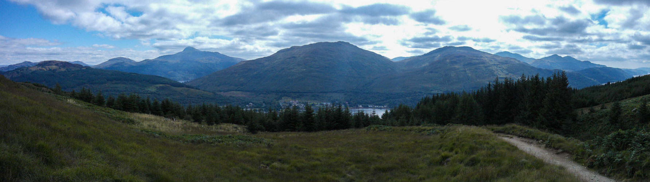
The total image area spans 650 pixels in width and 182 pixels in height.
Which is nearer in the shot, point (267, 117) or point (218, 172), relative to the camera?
point (218, 172)

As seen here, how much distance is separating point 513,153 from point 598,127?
3359 cm

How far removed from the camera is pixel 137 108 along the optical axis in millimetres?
42219

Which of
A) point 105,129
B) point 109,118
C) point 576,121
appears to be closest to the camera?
point 105,129

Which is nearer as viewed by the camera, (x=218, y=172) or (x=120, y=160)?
(x=120, y=160)

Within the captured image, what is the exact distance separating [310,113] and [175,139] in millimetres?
29028

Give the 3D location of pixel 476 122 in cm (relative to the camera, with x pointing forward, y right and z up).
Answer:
(4756, 2788, -572)

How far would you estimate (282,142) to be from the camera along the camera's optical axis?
19672mm

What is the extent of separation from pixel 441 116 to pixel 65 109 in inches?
2582

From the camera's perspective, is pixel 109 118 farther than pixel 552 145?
Yes

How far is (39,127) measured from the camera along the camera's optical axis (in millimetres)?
7742

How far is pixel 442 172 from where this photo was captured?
1079 centimetres

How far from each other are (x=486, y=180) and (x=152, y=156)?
11663 millimetres

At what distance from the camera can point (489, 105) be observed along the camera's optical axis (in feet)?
171

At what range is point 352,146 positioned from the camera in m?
19.0

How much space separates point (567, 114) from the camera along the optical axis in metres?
35.7

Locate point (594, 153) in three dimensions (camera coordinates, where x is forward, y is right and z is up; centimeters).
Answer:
(948, 985, -230)

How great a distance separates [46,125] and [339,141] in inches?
673

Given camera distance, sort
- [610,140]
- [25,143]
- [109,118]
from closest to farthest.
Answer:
[25,143], [610,140], [109,118]

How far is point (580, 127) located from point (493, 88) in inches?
724

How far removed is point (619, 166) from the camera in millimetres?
8078

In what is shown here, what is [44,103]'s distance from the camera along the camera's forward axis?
13.1 metres

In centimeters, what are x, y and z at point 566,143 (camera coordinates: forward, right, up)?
(1212, 1131, -247)
